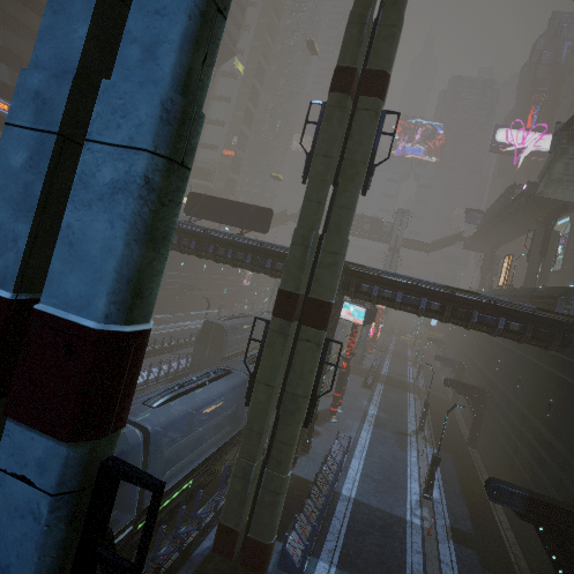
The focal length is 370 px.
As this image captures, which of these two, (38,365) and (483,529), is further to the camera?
(483,529)

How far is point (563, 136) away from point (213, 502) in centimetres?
3469

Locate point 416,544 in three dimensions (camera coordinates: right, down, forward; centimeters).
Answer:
(612, 1189, 1785)

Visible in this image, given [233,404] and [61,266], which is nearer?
[61,266]

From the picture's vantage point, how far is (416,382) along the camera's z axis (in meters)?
48.3

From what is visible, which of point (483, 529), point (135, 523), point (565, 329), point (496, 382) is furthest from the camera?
point (496, 382)

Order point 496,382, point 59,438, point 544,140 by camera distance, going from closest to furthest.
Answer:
point 59,438 < point 496,382 < point 544,140

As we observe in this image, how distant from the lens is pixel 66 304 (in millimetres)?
3911

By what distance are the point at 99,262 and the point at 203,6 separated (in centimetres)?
283

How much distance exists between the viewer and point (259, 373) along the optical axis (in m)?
14.6

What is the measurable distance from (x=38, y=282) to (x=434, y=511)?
23.3 metres

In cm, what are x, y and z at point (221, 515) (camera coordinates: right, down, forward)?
(-239, 859, 1517)

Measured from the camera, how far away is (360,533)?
58.6 ft

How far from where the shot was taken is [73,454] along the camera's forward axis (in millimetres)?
3925

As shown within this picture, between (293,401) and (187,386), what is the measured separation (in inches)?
199

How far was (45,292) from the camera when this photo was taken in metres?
4.00

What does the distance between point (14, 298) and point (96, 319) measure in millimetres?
1069

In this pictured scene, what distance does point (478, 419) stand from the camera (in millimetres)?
30659

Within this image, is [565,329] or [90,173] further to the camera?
[565,329]

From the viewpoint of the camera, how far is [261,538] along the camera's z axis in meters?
14.4

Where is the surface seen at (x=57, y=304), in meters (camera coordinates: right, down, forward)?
(-2.27, 0.15, 3.95)

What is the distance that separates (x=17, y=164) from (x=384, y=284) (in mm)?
18348

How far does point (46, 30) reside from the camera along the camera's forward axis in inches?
164
